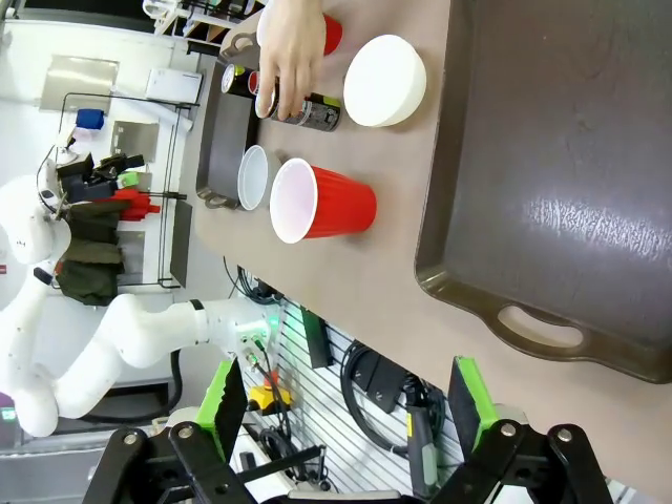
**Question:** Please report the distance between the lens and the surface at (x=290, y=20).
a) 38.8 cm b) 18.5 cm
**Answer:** a

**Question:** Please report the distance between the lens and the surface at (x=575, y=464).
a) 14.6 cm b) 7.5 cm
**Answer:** b

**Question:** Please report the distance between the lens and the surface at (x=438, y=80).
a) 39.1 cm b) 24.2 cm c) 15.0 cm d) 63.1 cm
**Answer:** a

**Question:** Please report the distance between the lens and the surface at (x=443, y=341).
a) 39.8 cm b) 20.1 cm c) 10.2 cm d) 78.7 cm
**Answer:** a

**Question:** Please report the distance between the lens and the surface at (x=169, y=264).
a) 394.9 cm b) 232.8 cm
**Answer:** a

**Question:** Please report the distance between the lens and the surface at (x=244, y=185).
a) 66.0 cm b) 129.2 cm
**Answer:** a

